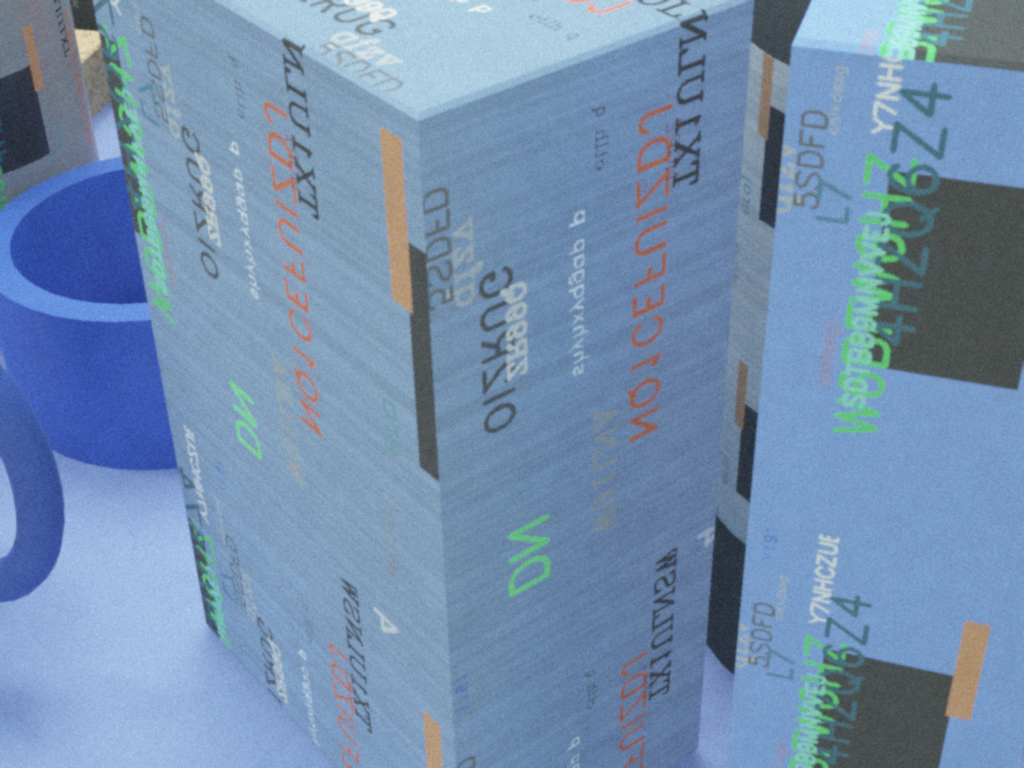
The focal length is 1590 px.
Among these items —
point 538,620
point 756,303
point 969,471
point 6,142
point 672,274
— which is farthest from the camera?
point 6,142

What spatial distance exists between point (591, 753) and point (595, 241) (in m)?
0.12

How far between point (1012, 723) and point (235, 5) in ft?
0.53

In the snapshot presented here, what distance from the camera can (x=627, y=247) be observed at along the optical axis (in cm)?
25.2

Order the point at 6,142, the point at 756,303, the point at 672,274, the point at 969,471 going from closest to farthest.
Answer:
the point at 969,471 < the point at 672,274 < the point at 756,303 < the point at 6,142

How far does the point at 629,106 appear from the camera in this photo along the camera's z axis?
23.8 centimetres

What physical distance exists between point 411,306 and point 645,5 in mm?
58

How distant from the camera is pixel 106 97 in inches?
23.84

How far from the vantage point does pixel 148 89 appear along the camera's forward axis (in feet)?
0.93

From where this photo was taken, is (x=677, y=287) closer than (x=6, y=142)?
Yes

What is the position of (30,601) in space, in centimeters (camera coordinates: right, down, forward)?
(-11.7, 5.3, 38.7)

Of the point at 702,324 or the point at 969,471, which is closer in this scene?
the point at 969,471

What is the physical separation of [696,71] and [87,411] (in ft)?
0.76

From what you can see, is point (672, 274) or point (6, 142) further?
point (6, 142)

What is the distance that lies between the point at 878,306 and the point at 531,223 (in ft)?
0.18

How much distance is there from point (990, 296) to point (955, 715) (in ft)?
0.25

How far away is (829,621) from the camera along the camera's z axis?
0.24m

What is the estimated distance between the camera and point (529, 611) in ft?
0.92

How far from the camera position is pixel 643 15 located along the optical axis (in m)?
0.24

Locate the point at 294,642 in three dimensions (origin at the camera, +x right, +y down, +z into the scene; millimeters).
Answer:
(-46, 54, 333)

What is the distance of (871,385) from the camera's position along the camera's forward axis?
0.698ft

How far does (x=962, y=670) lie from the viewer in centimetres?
23.6

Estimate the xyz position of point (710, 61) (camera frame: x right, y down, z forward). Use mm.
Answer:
(31, -50, 244)
